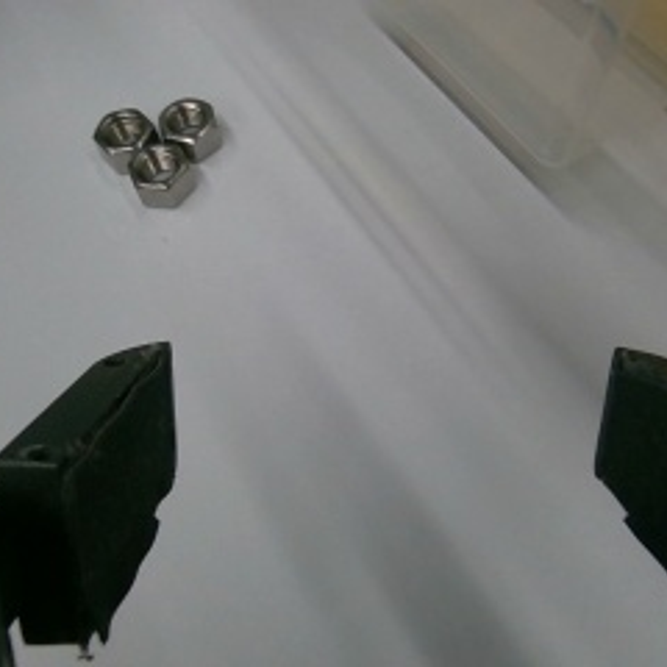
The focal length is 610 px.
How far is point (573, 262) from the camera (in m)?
0.208
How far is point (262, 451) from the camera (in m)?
0.187
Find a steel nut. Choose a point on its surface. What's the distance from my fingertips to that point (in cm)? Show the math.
Where the fingertips would meet: at (374, 368), depth ≈ 11.2 cm
Steel nut: at (162, 170), depth ≈ 22.9 cm
Forward = object depth − fingertip depth = 22.9 − 11.2 = 11.7 cm
Right of the fingertips ≈ -7.1 cm
Down from the fingertips ≈ -6.8 cm
Straight-line distance = √(forward² + right² + down²) = √(11.7² + (-7.1)² + (-6.8)²) = 15.3 cm
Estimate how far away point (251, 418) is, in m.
0.192
